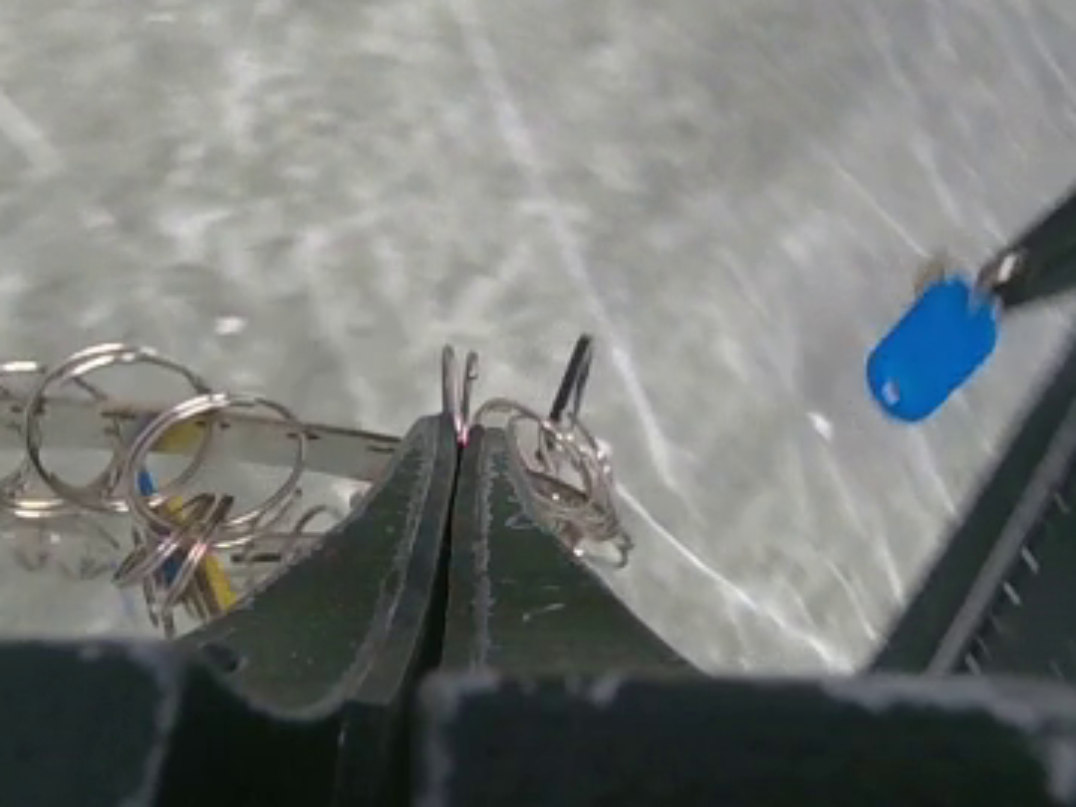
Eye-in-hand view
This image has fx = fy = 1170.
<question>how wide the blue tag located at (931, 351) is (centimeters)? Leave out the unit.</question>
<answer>2.1</answer>
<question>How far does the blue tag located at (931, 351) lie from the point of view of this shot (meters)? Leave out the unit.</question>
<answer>0.274</answer>
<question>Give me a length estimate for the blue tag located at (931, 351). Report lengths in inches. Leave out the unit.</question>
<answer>1.4</answer>
